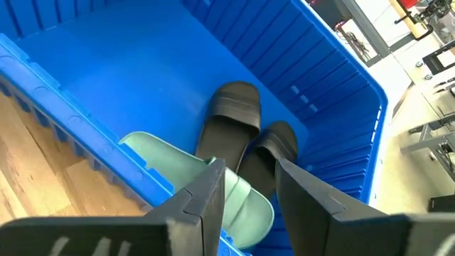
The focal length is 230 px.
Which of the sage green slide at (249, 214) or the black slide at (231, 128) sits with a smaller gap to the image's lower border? the sage green slide
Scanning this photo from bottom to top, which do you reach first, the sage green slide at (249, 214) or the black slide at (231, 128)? the sage green slide
